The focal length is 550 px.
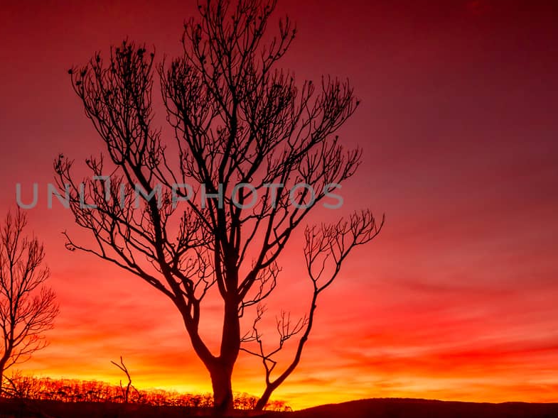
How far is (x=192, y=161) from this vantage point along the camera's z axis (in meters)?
6.61

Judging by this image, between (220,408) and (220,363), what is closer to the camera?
(220,408)

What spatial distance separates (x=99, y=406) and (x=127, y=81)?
5.16 metres

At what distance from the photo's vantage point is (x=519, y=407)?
14.9 metres

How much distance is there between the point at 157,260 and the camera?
21.0 ft

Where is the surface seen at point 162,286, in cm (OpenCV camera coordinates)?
(-136, 90, 631)

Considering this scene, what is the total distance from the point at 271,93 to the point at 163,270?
2475 mm

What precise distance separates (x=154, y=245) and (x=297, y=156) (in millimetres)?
2023

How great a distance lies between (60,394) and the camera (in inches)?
96.1

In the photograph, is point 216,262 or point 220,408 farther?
point 216,262

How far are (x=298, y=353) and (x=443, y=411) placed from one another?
13.1m

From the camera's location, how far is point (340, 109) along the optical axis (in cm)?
708

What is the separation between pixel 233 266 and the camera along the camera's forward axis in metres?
6.11

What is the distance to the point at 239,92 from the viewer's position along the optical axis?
6.66 m

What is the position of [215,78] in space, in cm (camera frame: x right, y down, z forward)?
(-79, -159, 666)

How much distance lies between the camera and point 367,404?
1718cm

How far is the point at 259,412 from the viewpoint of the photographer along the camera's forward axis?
3037 mm

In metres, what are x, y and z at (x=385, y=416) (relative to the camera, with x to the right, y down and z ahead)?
(2.87, 5.85, 16.62)

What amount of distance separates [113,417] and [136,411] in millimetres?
114

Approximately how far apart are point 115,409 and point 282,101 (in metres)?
5.04
